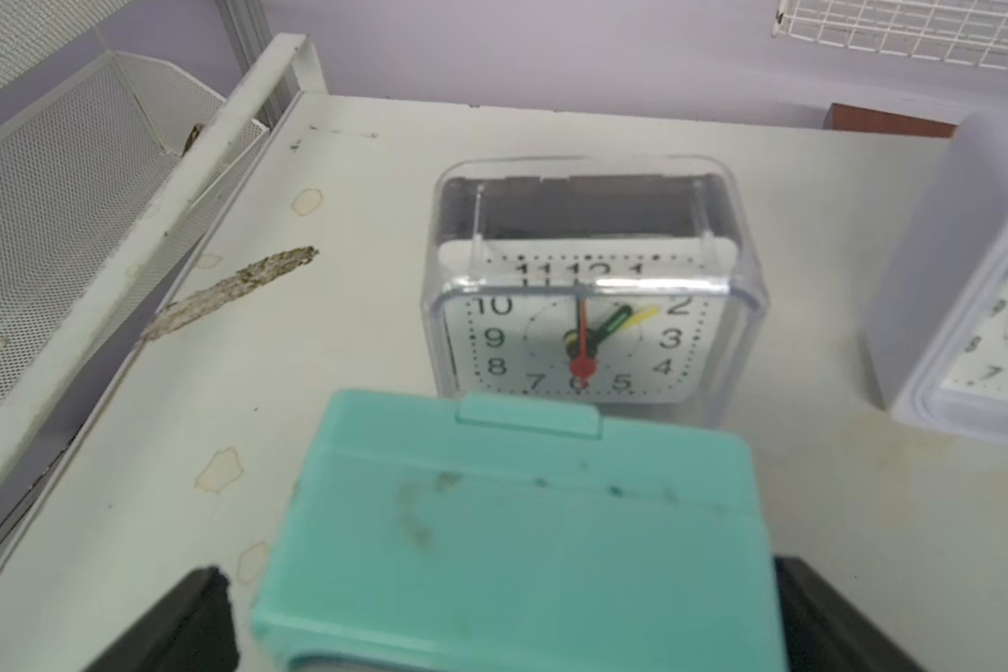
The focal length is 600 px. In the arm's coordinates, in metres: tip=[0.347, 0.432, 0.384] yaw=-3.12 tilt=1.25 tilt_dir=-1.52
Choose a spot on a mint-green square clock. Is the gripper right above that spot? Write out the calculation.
Mint-green square clock: pixel (526, 563)
Going straight down, the gripper lands at: (495, 595)
Error right in the picture: about 0.006 m
Error up in the picture: about -0.006 m (measured in the arm's xy plane; from this camera angle, the point appears above the landing spot)
Picture right, in the arm's axes = (cos(yaw), sin(yaw)) = (cos(-3.12), sin(-3.12)) = (-1.000, -0.022)
Picture up, in the arm's axes = (-sin(yaw), cos(yaw)) = (0.022, -1.000)
Move = error right * picture right + error up * picture up = 0.006 * (-1.000, -0.022) + (-0.006) * (0.022, -1.000) = (-0.006, 0.006) m
Goal = tip + move = (0.347, 0.432) + (-0.006, 0.006) = (0.341, 0.438) m
Length of the move = sqrt((-0.006)^2 + 0.006^2) = 0.008 m
Lined up (within 0.02 m)? 0.008 < 0.02, so yes
